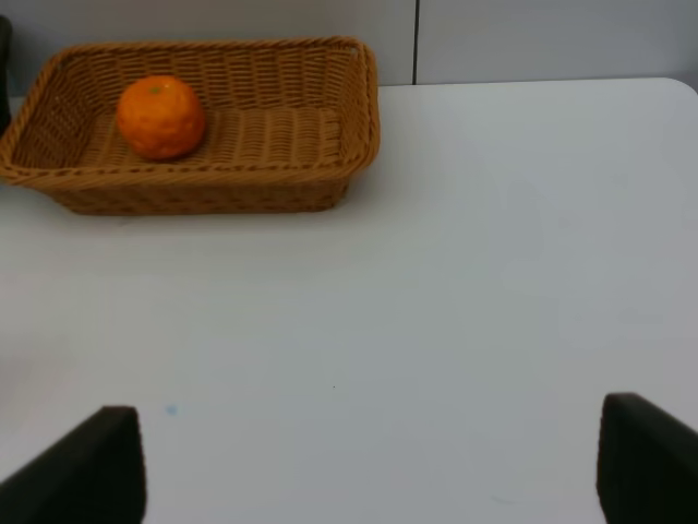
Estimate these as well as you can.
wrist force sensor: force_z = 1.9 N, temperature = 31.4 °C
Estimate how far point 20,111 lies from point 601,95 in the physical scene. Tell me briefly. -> Somewhere around 53.4 centimeters.
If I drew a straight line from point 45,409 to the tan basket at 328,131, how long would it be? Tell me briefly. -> That's roughly 33.8 centimeters.
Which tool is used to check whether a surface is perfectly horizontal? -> A spirit level
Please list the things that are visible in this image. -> Wicker basket, orange fruit, white table, gripper fingers
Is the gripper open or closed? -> Open
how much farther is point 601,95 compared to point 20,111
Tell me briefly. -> My estimate is 11.0 centimeters.
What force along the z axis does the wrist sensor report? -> The wrist sensor reports a force of 1.9 N along the z axis.
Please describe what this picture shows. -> A brown wicker basket holding a single orange fruit rests on a white table, with two dark gripper fingers visible at the lower edge of the view.
